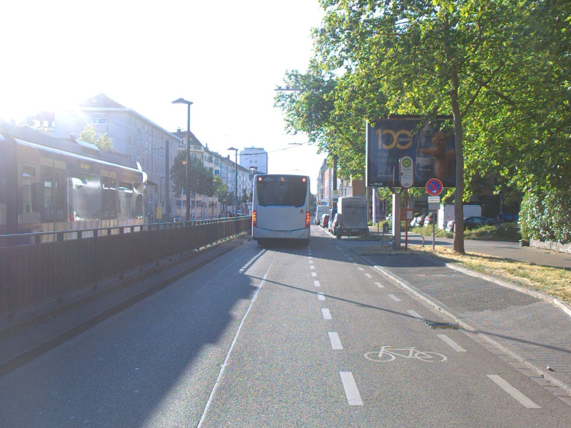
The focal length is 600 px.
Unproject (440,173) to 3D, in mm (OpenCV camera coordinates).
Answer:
(6409, -1598, 24648)

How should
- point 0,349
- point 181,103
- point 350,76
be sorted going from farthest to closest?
point 350,76
point 181,103
point 0,349

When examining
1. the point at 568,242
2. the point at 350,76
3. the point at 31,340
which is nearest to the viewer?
the point at 31,340

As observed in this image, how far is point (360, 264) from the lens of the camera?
61.2 feet

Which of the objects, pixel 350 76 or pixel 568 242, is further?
pixel 568 242

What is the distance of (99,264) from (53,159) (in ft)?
18.6

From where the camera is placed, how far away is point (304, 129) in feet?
171

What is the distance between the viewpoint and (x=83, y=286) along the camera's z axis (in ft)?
29.7

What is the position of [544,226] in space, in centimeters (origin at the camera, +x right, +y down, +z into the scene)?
(1082, 50, 2493)

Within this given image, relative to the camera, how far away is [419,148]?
24663 mm

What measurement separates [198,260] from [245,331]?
9769mm

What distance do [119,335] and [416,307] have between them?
4.94 metres

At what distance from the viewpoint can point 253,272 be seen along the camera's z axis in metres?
15.4

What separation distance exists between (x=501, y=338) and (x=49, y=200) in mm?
10783

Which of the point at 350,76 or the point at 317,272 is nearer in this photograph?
the point at 317,272

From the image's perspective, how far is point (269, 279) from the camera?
13933mm

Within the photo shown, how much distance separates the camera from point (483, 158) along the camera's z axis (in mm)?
24577

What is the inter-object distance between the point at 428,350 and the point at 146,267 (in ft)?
24.4

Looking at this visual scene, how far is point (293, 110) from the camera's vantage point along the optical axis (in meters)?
55.3

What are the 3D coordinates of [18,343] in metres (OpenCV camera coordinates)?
(-2.81, 1.29, 6.38)

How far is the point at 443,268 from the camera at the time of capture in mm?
16566

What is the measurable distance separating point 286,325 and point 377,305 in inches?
89.8

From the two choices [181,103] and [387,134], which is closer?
[181,103]
